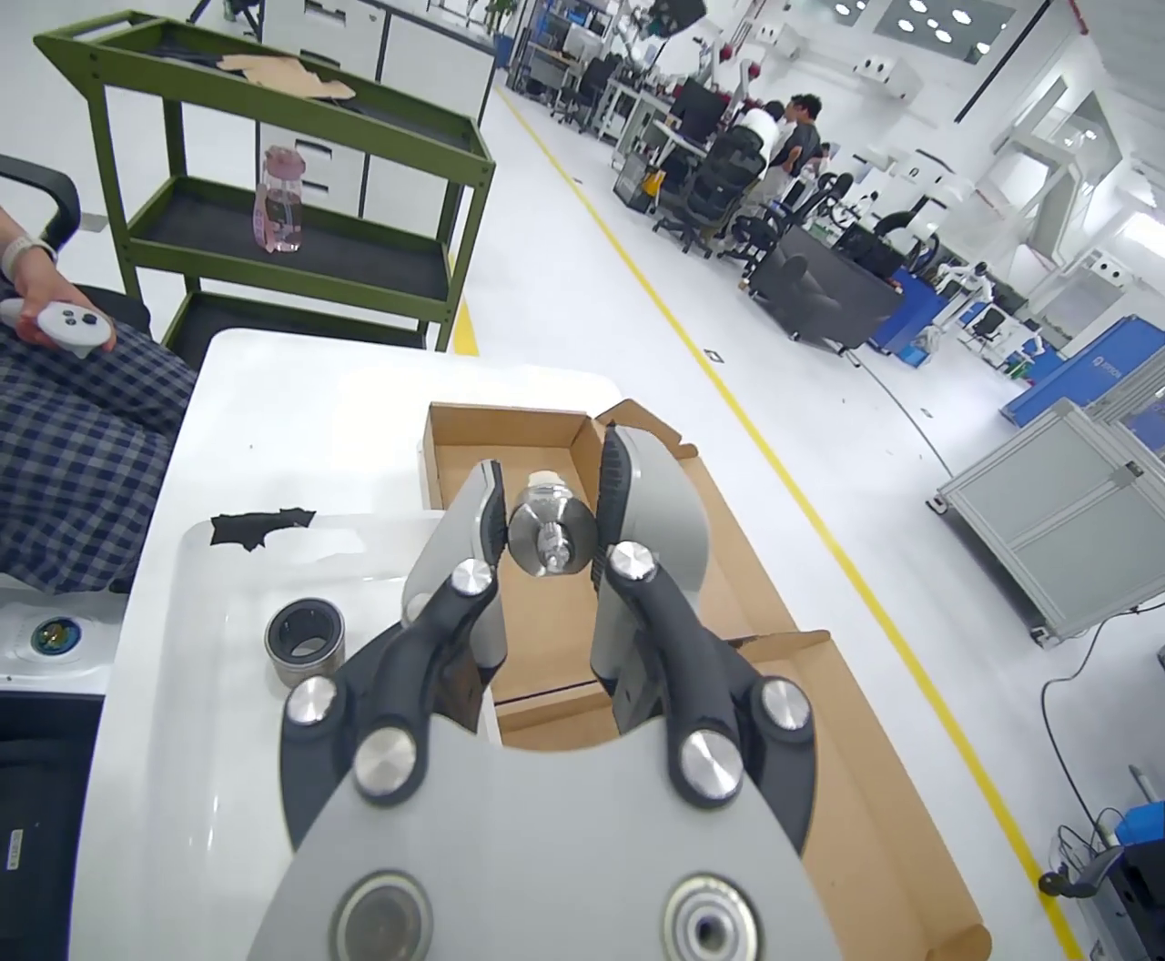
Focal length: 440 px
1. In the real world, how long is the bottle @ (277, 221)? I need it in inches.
8.6
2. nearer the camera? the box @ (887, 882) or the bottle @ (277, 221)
box
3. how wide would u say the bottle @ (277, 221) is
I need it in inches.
3.6
